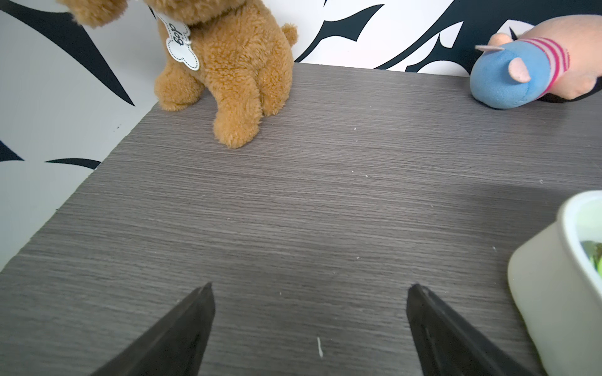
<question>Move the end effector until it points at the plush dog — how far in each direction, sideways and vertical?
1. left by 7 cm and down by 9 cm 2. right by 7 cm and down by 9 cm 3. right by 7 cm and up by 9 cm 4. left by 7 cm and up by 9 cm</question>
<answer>4</answer>
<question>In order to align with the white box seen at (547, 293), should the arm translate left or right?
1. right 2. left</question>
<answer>1</answer>
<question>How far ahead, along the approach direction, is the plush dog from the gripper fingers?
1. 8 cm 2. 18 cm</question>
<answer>2</answer>
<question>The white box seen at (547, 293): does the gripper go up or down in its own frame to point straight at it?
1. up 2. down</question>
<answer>2</answer>
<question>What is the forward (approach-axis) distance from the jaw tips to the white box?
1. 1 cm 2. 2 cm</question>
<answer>2</answer>
